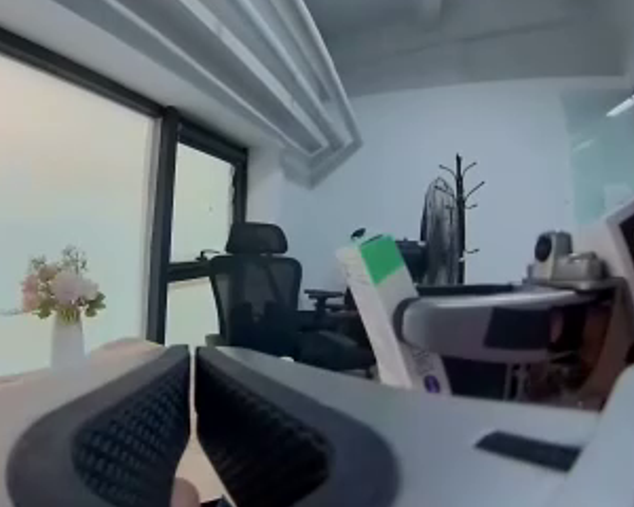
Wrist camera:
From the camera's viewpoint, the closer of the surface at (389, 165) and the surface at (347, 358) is the surface at (347, 358).
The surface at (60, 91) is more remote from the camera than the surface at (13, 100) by 0.19 metres.
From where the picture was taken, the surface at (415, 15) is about 2.93 metres away.
